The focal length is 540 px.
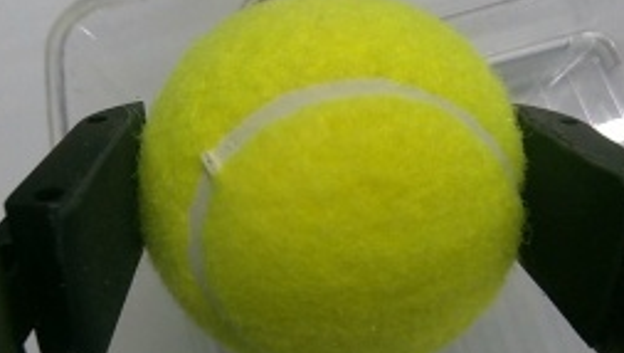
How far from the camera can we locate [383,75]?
0.08m

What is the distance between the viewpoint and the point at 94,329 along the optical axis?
0.265ft

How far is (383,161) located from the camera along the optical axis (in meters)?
0.08

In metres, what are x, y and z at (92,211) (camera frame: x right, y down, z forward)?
(-0.033, 0.005, 0.079)

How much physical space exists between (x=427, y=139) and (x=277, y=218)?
0.084 ft

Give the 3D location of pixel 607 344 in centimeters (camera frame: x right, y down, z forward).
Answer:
(4.6, 2.6, 8.4)

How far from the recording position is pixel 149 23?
0.615 feet

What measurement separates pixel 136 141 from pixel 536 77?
0.13 meters

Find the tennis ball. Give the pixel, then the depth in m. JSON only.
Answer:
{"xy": [331, 181], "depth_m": 0.079}

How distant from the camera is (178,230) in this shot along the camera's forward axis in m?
0.09

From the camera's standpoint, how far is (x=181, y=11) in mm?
189

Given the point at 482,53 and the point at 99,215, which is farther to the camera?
the point at 482,53

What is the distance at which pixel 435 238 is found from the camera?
8.4 cm

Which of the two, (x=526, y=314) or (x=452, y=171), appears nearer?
(x=452, y=171)

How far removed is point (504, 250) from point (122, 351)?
0.377ft

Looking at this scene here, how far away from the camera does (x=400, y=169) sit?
8.0cm

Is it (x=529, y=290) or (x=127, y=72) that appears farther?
(x=127, y=72)

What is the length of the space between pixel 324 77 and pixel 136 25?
0.13 meters
